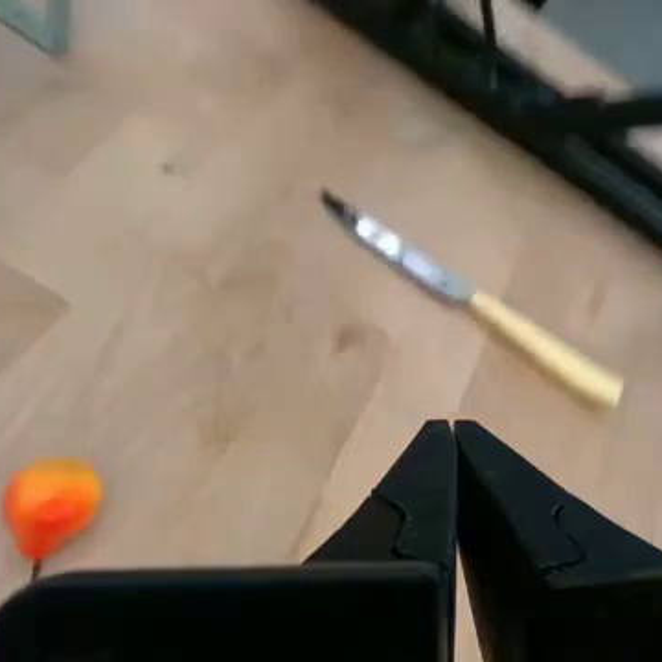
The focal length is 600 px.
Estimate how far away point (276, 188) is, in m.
0.340
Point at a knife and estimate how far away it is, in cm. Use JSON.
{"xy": [582, 376], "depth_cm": 36.1}
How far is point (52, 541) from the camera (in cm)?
21.2
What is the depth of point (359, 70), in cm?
41.3
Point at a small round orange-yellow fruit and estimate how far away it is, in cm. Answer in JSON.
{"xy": [54, 488], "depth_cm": 21.0}
